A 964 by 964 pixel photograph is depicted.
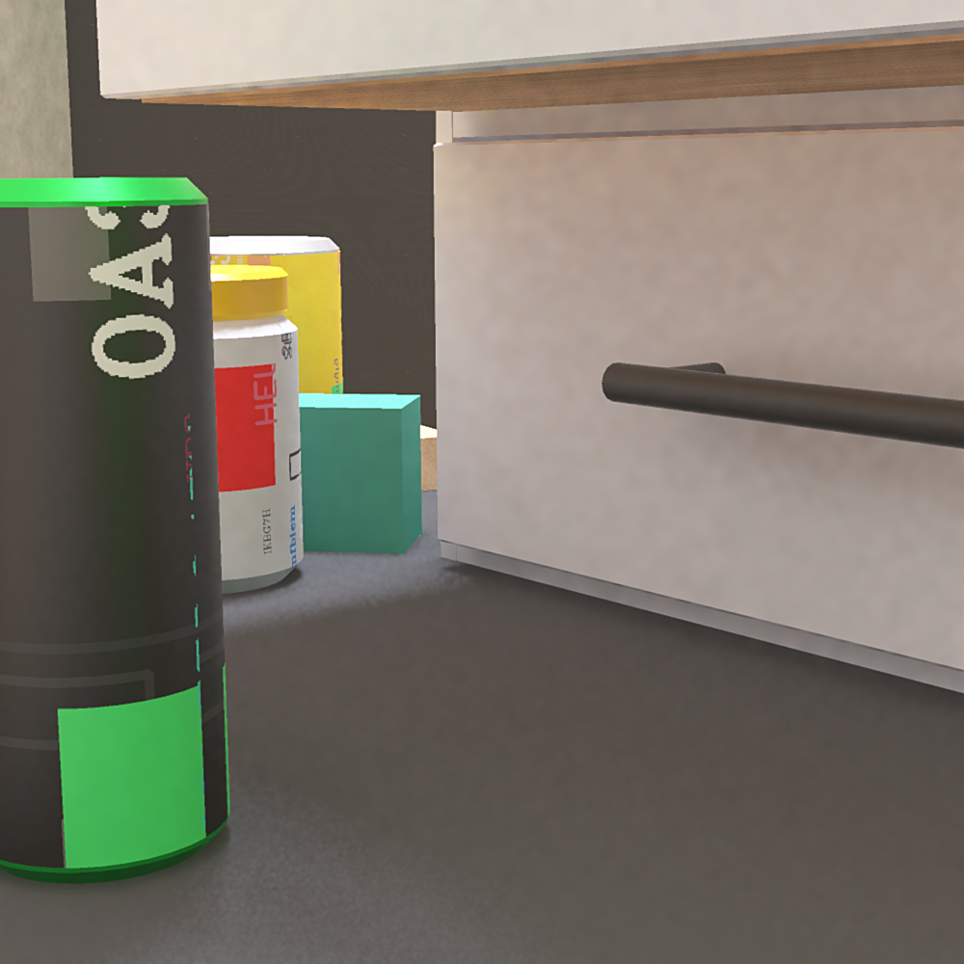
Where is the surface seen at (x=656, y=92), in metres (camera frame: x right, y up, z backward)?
(0.046, 0.103, -0.440)

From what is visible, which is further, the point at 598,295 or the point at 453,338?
the point at 453,338

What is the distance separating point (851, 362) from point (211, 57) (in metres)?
0.184

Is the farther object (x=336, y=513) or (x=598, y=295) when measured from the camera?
(x=336, y=513)

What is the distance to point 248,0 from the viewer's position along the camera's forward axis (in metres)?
0.413

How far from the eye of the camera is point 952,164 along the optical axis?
0.407 metres

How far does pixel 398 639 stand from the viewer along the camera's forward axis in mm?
491

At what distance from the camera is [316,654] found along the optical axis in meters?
0.477

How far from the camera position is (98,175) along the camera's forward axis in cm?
458.7

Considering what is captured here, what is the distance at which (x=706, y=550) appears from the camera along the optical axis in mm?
484

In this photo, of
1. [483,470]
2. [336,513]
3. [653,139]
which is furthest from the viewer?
[336,513]

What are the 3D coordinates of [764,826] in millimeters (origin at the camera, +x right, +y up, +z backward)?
(59, -72, -348)

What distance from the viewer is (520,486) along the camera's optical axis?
0.543 m

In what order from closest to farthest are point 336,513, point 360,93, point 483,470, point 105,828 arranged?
point 105,828 → point 360,93 → point 483,470 → point 336,513

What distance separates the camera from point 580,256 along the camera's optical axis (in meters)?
0.509

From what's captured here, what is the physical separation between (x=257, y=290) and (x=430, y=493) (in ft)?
0.667

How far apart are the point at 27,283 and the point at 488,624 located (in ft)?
0.786

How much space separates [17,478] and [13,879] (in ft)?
0.265

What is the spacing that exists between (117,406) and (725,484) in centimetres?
21.9

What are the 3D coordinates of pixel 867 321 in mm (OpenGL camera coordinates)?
(100, 42, -432)

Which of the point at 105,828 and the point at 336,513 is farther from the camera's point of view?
the point at 336,513

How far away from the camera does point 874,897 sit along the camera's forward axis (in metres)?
0.313

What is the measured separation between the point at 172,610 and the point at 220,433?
219mm
